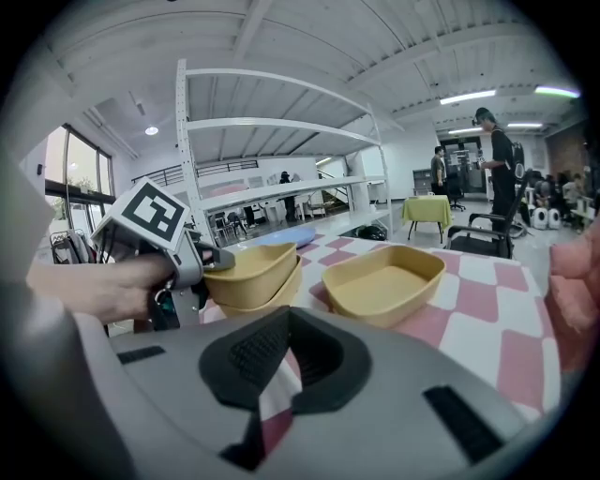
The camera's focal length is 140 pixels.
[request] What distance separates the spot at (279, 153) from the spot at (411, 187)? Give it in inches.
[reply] 186.2 in
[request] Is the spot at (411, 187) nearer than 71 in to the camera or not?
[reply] no
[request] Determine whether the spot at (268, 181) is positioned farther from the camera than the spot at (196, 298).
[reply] yes
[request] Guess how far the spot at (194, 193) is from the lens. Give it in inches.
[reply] 22.5 in
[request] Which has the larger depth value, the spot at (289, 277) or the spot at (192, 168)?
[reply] the spot at (192, 168)
